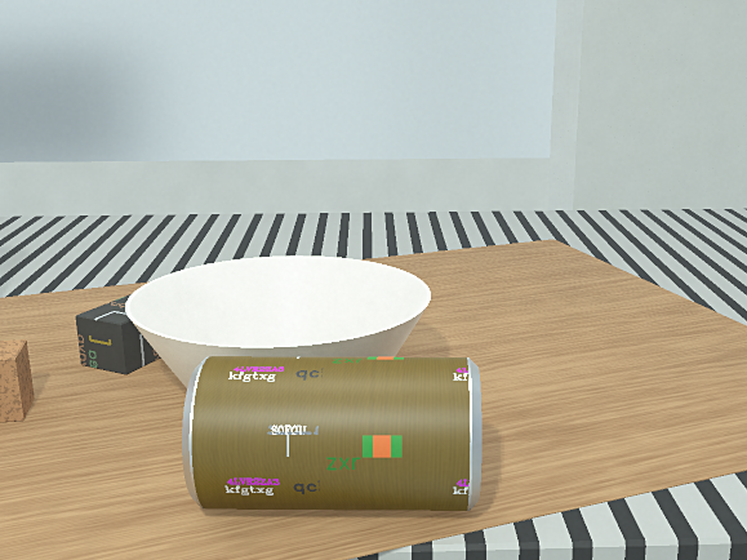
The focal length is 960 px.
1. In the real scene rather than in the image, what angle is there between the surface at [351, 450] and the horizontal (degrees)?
approximately 77°
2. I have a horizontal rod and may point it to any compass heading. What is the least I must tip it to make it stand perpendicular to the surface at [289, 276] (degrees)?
approximately 30°
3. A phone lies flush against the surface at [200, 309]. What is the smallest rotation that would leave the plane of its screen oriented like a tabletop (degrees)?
approximately 59°
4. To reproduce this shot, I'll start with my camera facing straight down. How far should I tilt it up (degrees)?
approximately 73°
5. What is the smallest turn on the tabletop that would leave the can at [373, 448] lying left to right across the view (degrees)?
approximately 3°
